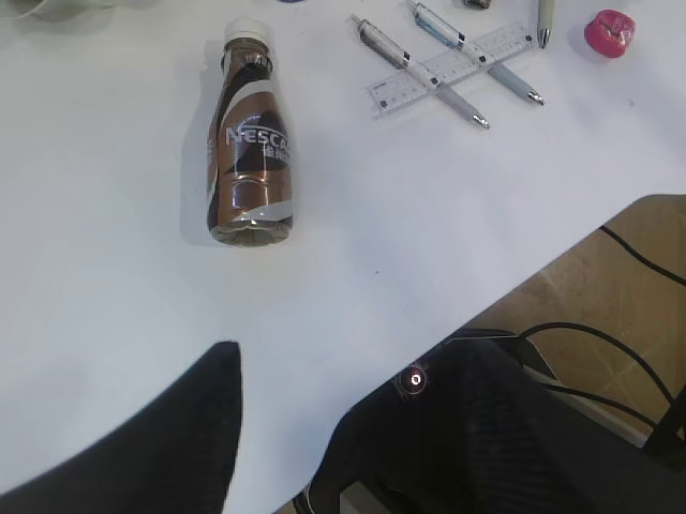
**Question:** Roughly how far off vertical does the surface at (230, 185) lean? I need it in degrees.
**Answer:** 65

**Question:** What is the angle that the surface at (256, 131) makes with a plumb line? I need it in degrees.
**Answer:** 80

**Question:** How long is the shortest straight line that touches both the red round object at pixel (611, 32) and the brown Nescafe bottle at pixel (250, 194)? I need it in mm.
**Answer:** 288

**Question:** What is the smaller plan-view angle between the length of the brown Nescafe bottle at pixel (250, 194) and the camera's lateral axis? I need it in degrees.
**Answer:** 87

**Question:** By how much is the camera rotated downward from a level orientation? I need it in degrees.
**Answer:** 75

